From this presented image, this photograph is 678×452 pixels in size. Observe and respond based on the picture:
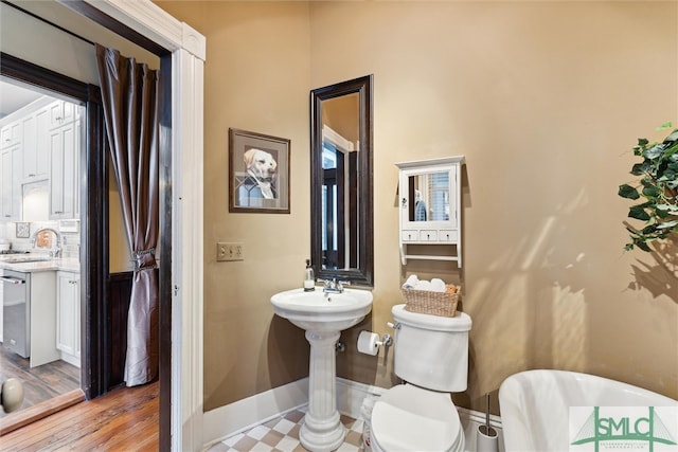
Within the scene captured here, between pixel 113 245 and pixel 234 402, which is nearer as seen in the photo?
pixel 234 402

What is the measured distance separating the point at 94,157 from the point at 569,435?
10.7ft

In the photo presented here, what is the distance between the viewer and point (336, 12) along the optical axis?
2184 mm

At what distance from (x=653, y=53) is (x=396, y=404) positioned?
1966 millimetres

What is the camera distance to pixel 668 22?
53.9 inches

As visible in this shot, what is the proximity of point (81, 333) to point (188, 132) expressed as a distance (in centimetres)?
191

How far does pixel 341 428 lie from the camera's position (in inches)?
73.7

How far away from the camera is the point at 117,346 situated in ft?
7.84

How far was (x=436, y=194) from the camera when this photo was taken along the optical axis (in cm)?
179

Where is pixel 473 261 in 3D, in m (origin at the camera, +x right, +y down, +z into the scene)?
(0.75, 0.20, 1.74)

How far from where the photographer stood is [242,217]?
75.3 inches

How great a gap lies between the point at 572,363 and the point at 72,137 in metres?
3.86

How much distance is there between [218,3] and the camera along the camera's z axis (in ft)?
5.95

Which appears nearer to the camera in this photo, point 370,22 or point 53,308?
point 370,22

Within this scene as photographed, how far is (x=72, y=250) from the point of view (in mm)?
2885

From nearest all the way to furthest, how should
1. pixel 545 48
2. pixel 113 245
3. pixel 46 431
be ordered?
pixel 545 48 → pixel 46 431 → pixel 113 245

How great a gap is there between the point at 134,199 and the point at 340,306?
1.87 m

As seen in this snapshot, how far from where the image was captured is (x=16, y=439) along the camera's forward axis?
181 centimetres

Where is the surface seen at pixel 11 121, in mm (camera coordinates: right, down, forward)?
(-3321, -1062, 3146)

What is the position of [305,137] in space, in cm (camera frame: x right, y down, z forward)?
(-24, -65, 225)

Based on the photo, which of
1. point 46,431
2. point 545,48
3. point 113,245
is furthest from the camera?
point 113,245

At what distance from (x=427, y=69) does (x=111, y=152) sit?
2319 mm

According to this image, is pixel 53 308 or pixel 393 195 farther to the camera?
pixel 53 308
